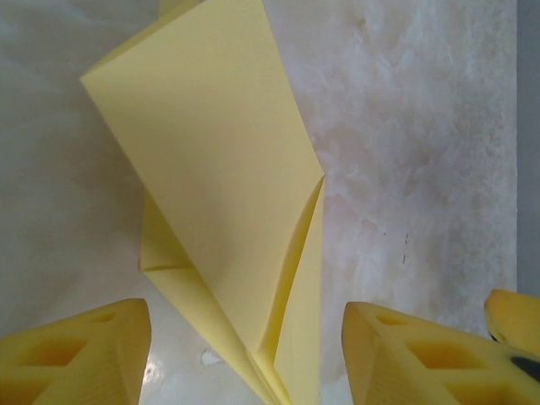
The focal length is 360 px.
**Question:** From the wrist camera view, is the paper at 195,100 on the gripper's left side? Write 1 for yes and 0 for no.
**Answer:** 1

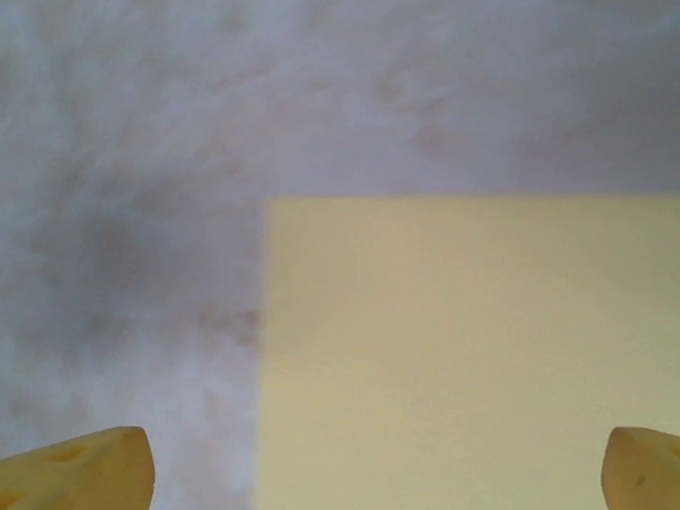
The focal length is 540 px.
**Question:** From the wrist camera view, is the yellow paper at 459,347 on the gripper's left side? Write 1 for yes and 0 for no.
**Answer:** 0

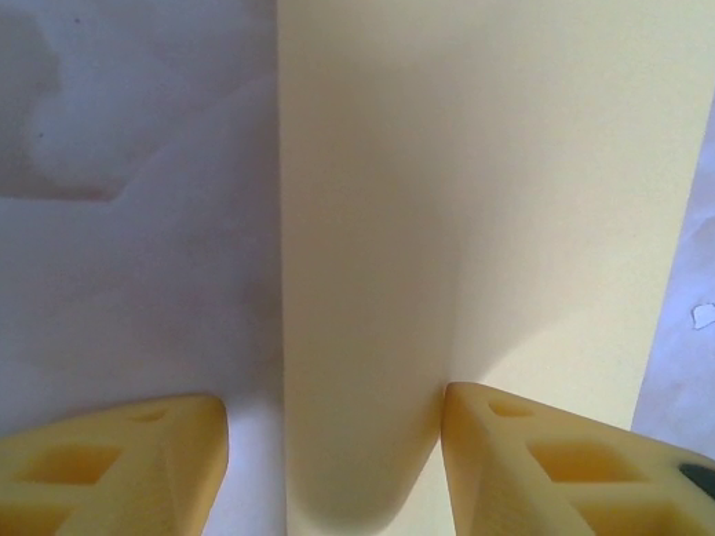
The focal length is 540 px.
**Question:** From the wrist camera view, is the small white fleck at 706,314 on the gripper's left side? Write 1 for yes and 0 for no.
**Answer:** 0

